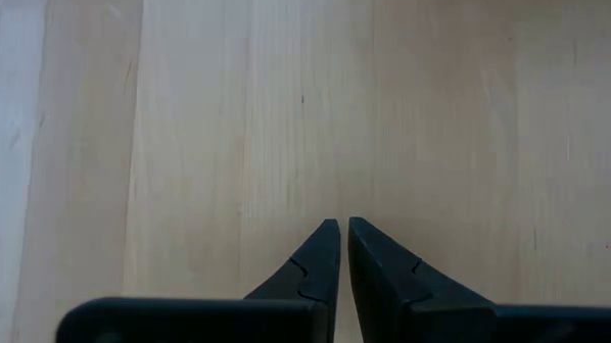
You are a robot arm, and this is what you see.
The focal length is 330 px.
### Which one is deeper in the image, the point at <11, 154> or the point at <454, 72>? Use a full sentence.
In terms of distance to the camera, between the point at <454, 72> and the point at <11, 154> the larger belongs to the point at <11, 154>.

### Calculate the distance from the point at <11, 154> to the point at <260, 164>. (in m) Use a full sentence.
Going straight from the point at <11, 154> to the point at <260, 164> covers 0.111 meters.

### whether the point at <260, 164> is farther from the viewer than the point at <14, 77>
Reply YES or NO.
NO

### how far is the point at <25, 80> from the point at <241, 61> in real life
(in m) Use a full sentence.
Going straight from the point at <241, 61> to the point at <25, 80> covers 0.100 meters.

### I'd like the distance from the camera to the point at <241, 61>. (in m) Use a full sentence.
Measured from the camera, the point at <241, 61> is 0.127 meters away.

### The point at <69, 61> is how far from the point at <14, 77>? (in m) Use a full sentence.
The vector from the point at <14, 77> to the point at <69, 61> has a length of 0.028 meters.

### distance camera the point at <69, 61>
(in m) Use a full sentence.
In this image, the depth of the point at <69, 61> is roughly 0.140 meters.

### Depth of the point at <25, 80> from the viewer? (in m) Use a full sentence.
By my estimate, the point at <25, 80> is 0.143 meters from the camera.

